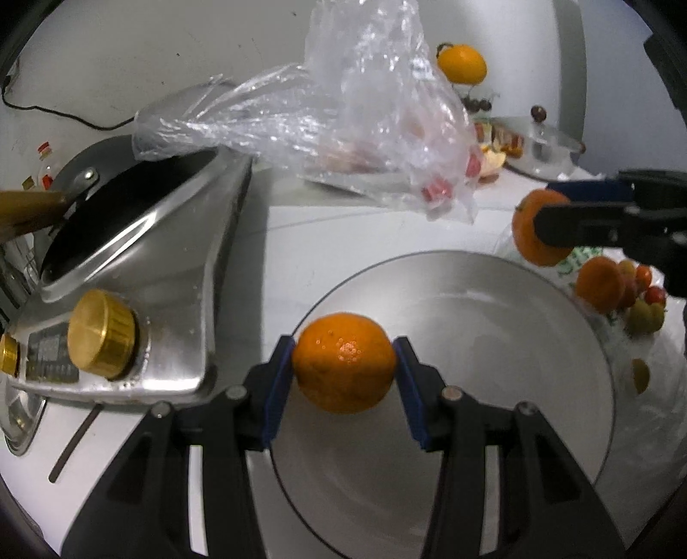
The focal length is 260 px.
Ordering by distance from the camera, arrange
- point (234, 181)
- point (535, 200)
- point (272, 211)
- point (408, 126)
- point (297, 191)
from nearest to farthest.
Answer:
1. point (535, 200)
2. point (234, 181)
3. point (408, 126)
4. point (272, 211)
5. point (297, 191)

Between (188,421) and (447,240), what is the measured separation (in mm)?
228

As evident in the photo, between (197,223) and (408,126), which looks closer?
(197,223)

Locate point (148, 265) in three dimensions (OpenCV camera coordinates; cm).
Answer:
(-11.0, -0.7, 12.0)

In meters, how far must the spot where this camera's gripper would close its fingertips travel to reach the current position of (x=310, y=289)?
0.08

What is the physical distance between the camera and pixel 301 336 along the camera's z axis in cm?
10.7

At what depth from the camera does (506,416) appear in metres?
0.06

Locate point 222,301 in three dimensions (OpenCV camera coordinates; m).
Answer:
(-0.100, 0.020, 0.205)

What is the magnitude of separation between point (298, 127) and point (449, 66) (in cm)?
33.7

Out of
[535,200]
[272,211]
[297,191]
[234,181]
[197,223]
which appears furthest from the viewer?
[297,191]

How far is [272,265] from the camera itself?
0.754ft

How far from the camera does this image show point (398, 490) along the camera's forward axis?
8.8 centimetres

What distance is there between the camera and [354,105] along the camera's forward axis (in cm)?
19.6

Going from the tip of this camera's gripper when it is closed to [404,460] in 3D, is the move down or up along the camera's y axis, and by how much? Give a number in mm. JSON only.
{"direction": "down", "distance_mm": 51}

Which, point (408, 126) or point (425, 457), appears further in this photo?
point (408, 126)

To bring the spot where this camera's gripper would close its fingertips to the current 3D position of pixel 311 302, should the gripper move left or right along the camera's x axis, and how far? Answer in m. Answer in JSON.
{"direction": "left", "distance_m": 0.022}

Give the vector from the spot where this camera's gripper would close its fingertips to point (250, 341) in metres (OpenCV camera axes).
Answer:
(-0.064, 0.010, 0.043)

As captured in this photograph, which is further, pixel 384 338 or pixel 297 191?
pixel 297 191

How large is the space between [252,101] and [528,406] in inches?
14.85

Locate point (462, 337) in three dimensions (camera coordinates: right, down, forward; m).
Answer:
(0.072, 0.036, 0.142)

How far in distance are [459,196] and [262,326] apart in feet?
0.75

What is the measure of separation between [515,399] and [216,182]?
25.5 cm

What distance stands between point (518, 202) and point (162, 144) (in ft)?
1.36

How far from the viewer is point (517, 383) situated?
11.4 cm

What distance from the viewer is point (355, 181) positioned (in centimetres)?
26.3

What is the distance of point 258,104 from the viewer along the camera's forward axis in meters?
0.26

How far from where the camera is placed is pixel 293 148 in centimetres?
24.5
